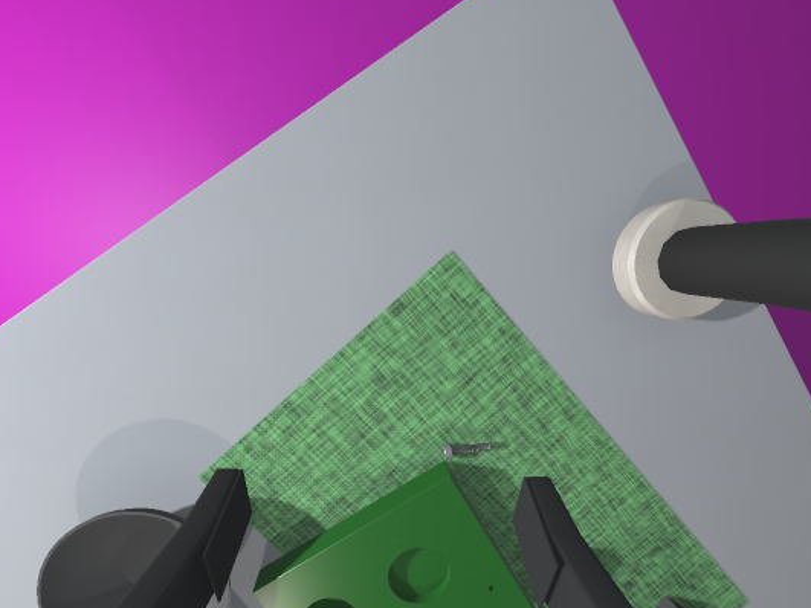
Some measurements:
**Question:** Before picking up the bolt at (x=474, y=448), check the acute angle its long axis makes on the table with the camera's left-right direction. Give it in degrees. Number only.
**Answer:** 6

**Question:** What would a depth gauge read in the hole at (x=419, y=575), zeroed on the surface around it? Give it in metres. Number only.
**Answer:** 0.007

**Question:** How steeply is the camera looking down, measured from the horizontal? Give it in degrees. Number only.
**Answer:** 81

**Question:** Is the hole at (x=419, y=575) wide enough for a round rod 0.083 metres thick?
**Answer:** no

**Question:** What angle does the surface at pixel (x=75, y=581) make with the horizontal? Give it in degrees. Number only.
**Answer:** 43

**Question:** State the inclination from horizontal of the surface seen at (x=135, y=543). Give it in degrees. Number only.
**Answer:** 2

